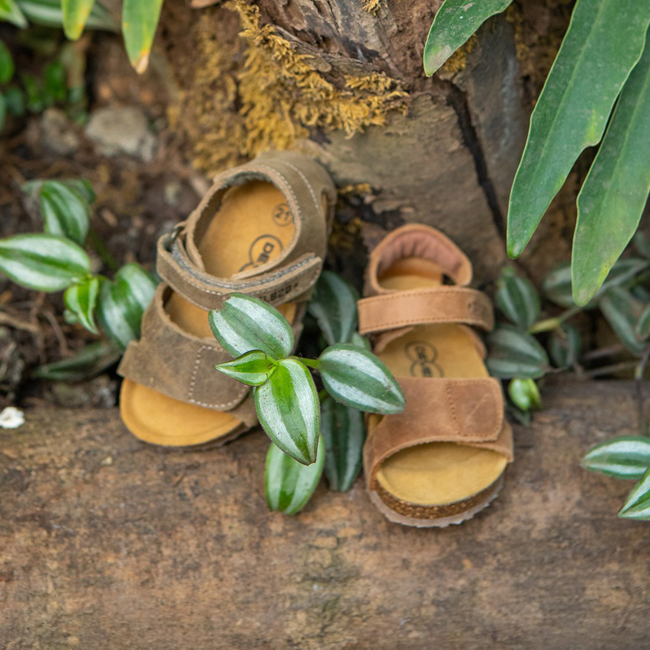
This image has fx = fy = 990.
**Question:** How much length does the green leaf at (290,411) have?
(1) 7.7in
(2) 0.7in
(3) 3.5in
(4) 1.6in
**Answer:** (4) 1.6in

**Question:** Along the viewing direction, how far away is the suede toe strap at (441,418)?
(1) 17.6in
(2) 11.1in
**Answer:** (1) 17.6in

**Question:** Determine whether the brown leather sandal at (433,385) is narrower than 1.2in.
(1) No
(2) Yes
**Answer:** (1) No

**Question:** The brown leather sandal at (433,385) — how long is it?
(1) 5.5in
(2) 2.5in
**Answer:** (1) 5.5in

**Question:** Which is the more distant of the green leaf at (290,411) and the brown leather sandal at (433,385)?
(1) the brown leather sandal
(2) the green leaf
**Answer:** (1) the brown leather sandal

